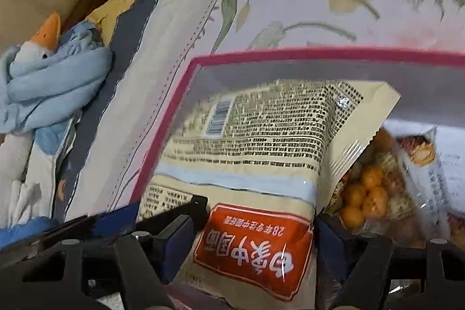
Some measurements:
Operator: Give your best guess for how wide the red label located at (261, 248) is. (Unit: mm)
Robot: 31 mm
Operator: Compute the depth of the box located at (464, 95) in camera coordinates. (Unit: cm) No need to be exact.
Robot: 20 cm
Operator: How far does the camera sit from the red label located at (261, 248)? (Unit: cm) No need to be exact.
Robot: 12 cm
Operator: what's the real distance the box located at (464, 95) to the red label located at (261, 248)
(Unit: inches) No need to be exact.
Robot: 7 in
